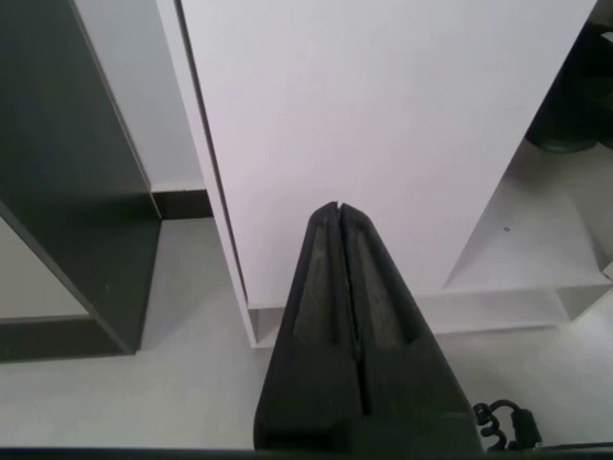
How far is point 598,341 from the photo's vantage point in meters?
0.466

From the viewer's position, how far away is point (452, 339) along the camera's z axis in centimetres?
47.0

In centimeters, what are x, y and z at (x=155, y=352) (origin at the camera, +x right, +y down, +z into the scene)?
(-16.3, 13.1, 44.6)

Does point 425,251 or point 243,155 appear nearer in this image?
point 243,155

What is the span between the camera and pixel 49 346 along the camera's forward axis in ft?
1.416

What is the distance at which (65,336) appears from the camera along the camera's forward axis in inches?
16.91

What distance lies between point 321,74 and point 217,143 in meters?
0.066

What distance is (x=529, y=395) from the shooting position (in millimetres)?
434

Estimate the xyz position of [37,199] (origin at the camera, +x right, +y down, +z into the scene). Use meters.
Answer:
(-0.185, -0.021, 0.285)

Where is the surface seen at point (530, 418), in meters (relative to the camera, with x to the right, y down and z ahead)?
(0.220, 0.185, 0.407)

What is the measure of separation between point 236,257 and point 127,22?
23.1cm

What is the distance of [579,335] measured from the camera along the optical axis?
470 millimetres

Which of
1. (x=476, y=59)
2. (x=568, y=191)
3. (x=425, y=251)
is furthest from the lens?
(x=568, y=191)

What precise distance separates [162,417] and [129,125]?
0.301 meters

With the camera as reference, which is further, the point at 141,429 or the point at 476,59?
the point at 141,429

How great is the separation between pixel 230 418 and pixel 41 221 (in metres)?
0.252

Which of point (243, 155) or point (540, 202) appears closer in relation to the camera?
point (243, 155)

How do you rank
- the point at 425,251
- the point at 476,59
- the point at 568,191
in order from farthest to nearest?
the point at 568,191
the point at 425,251
the point at 476,59

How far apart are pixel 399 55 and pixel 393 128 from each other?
0.138 feet

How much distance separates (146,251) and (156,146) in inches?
4.72

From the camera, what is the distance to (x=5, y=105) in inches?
10.22

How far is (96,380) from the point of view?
0.428 m

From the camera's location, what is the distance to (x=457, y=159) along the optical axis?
24.9cm
